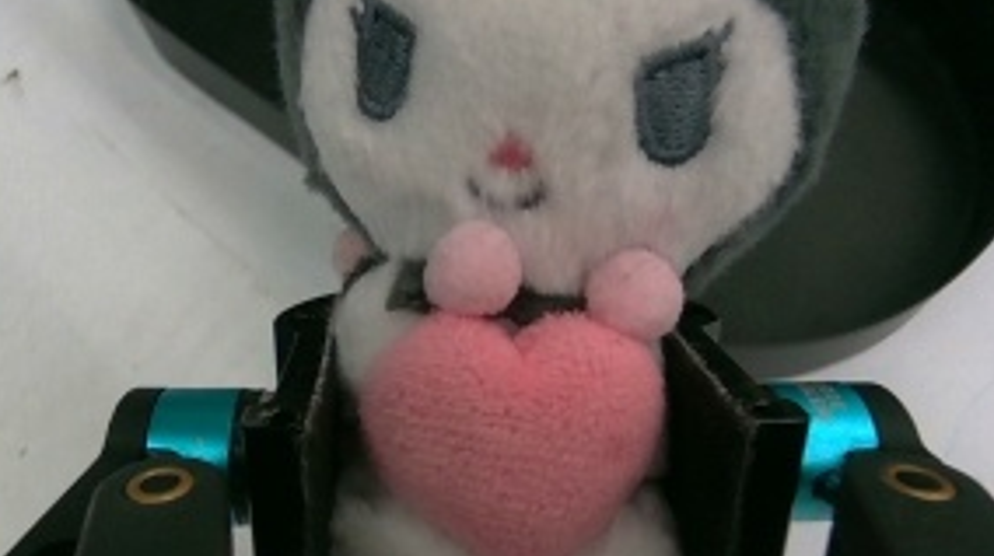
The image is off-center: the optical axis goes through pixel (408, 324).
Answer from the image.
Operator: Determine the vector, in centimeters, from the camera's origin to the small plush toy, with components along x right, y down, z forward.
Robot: (1.4, -2.3, 6.9)
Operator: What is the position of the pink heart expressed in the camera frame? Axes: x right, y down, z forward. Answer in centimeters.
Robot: (1.0, 1.0, 7.4)
